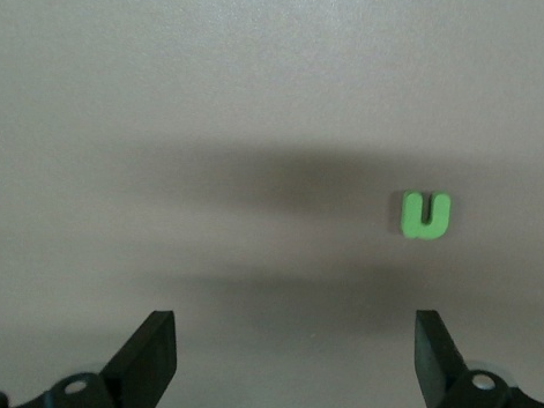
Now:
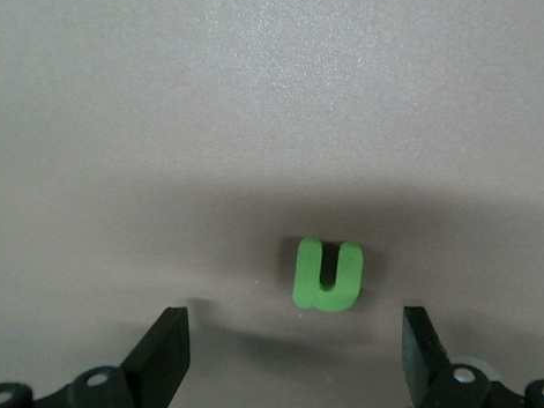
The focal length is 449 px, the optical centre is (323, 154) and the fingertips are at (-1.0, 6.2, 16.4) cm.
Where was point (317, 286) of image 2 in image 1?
[419, 222]
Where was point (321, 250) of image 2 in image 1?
[421, 198]
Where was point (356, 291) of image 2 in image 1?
[446, 225]
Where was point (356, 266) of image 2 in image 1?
[445, 208]
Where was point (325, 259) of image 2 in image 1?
[423, 204]
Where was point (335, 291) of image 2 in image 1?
[432, 225]
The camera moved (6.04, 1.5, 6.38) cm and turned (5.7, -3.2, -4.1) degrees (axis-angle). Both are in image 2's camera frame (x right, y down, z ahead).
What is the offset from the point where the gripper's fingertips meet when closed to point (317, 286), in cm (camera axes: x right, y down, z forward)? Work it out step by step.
Same point in image 1: (419, 222)
Lens distortion: small
Corrected for the turn = (419, 222) rotated by (-5.7, 3.2, 4.1) degrees = (441, 278)
Disparity in x = 441 - 317 = 124 px
Pixels from centre = 441 - 323 = 118 px
Depth = (focal length × move right - pixels from centre × move ahead) / disparity = (449 × 6.04 - 118 × 6.38) / 124 = (2711.96 - 752.84) / 124 = 1959.12 / 124 = 15.8 cm
Right of the camera = (x - centre x) × depth / focal length = (317 - 323) × 15.8 / 449 = -0.2 cm
Down from the camera = (y - centre y) × depth / focal length = (286 - 154) × 15.8 / 449 = 4.6 cm
Offset = (right, down, depth) - fingertips = (-0.2, 4.6, 15.8) - (-1.0, 6.2, 16.4) = (0.8, -1.6, -0.6) cm
Is that point where the fingertips would close? maybe
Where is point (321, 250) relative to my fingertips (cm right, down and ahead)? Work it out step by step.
Same point in image 1: (421, 198)
Lens distortion: small
Corrected for the turn = (421, 198) rotated by (-5.7, 3.2, 4.1) degrees = (444, 253)
Disparity in x = 444 - 321 = 123 px
Pixels from centre = 444 - 323 = 121 px
Depth = (focal length × move right - pixels from centre × move ahead) / disparity = (449 × 6.04 - 121 × 6.38) / 123 = (2711.96 - 771.98) / 123 = 1939.98 / 123 = 15.8 cm
Right of the camera = (x - centre x) × depth / focal length = (321 - 323) × 15.8 / 449 = -0.1 cm
Down from the camera = (y - centre y) × depth / focal length = (250 - 154) × 15.8 / 449 = 3.4 cm
Offset = (right, down, depth) - fingertips = (-0.1, 3.4, 15.8) - (-1.0, 6.2, 16.4) = (0.9, -2.8, -0.6) cm
Is that point where the fingertips would close? no
